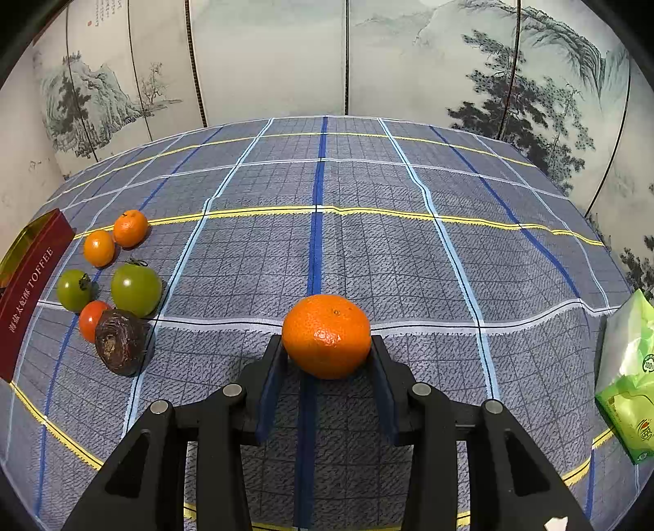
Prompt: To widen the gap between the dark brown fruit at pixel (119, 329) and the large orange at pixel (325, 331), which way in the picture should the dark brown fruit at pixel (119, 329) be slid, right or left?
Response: left

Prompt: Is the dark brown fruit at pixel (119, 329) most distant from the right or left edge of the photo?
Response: right

